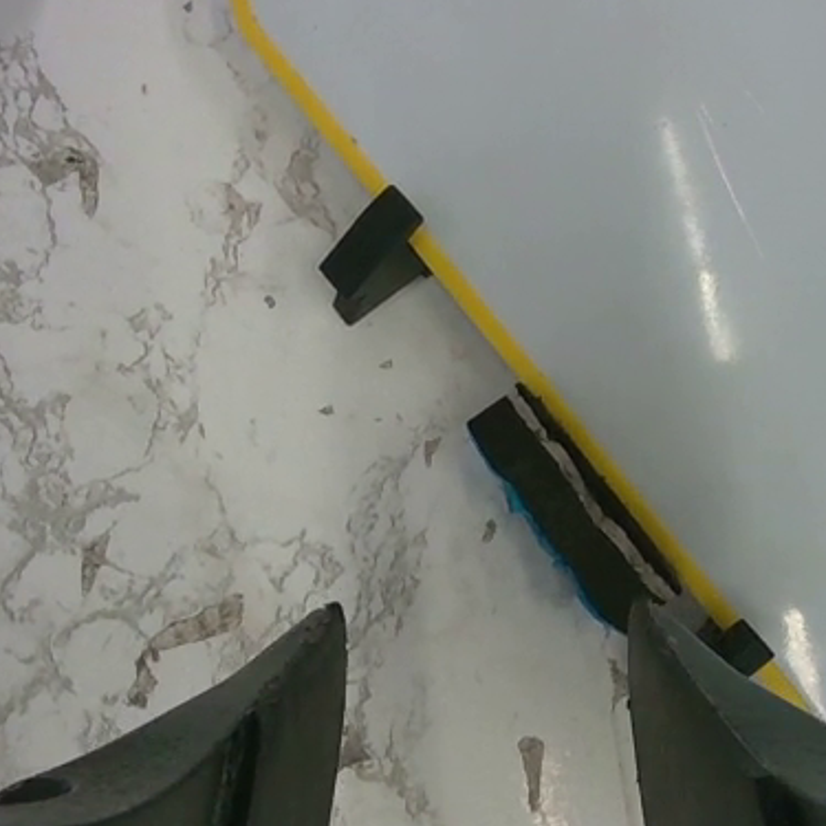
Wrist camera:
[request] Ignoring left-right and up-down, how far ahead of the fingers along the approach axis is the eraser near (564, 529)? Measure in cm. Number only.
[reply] 6.4
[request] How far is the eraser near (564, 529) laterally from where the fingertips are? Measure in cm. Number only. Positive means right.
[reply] 2.0
